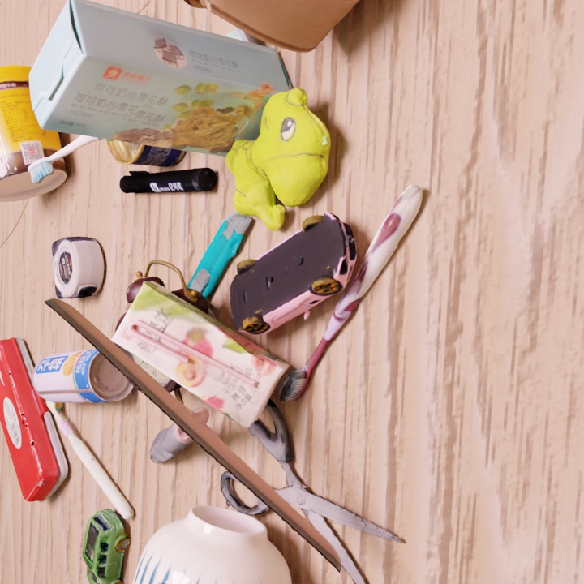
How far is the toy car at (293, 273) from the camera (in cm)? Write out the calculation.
Edge pixels: (231, 318), (355, 237)
True size ≈ 10.3 cm
Apparent size = sqrt((355 - 231)^2 + (318 - 237)^2) = 148 px
Focal length ≈ 740 px
Distance = focal length * true size / apparent size = 740 * 10.3 / 148 = 51.5 cm
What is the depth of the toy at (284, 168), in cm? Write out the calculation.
Edge pixels: (315, 113), (238, 212)
True size ≈ 8.9 cm
Apparent size = sqrt((315 - 238)^2 + (212 - 113)^2) = 125 px
Distance = focal length * true size / apparent size = 740 * 8.9 / 125 = 52.7 cm
